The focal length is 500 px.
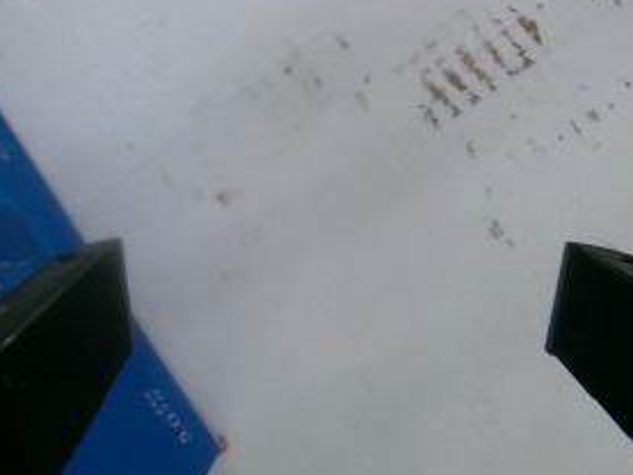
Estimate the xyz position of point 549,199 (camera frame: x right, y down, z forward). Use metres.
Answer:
(0.120, -0.019, 0.263)

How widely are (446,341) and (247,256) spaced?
115 mm

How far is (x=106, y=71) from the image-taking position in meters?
0.266

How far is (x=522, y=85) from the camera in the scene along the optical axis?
10.28 inches

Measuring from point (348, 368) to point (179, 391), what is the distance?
92 mm

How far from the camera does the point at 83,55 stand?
0.266 meters

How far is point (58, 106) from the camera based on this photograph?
267 millimetres

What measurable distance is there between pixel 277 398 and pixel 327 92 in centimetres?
16.6

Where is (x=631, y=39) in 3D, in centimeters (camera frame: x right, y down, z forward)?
(15.9, -10.0, 26.0)

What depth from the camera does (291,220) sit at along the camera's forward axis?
26.5 cm

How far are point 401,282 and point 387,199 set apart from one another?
0.044 metres

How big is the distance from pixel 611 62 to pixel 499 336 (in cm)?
15.1

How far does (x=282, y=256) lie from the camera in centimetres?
26.6

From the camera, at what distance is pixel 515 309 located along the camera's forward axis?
0.868ft

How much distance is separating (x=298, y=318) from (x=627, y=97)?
204 millimetres

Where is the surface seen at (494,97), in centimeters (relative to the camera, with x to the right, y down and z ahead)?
(9.1, -7.2, 26.1)

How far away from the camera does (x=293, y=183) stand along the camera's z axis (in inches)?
10.43

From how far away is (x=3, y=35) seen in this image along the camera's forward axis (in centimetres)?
26.7
